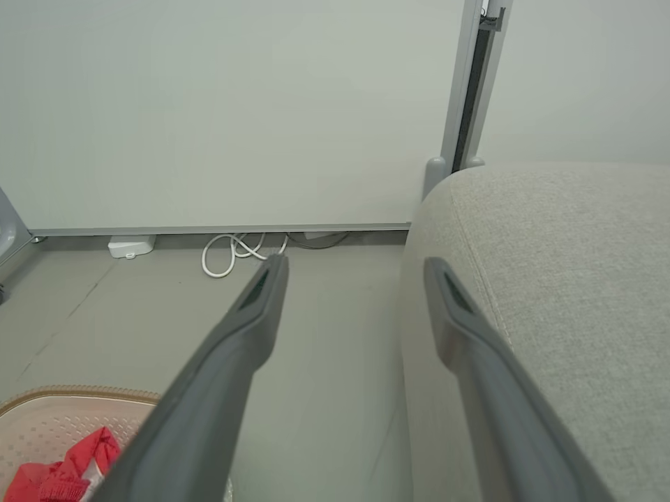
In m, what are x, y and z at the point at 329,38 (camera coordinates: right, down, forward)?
(-0.009, -0.344, 0.545)

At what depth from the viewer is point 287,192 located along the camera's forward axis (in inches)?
28.54

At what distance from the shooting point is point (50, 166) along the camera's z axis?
70.2 cm

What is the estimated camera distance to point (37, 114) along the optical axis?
635mm

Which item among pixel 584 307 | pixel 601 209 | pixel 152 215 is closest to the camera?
pixel 584 307

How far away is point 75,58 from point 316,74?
0.404 meters

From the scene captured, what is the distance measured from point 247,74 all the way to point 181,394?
2.053ft

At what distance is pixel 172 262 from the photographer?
31.98 inches

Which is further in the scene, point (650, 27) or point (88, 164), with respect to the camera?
point (88, 164)

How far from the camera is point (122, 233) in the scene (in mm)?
801

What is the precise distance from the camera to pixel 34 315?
0.698 metres

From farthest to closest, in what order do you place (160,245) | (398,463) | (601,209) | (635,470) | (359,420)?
(160,245)
(359,420)
(398,463)
(601,209)
(635,470)

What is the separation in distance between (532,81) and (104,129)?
78.6 cm

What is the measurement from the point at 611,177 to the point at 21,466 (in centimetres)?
74.7

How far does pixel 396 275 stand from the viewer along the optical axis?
29.54 inches

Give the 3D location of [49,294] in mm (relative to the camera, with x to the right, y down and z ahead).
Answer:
(-606, 93, 742)

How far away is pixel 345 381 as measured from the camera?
56.0cm

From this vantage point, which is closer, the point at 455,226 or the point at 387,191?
the point at 455,226

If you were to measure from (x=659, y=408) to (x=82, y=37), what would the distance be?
81.9 centimetres

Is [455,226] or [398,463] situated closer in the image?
[455,226]

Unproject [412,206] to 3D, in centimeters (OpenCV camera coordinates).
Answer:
(16.9, -9.9, 74.1)

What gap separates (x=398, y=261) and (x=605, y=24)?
0.570 meters

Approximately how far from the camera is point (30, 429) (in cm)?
40.7
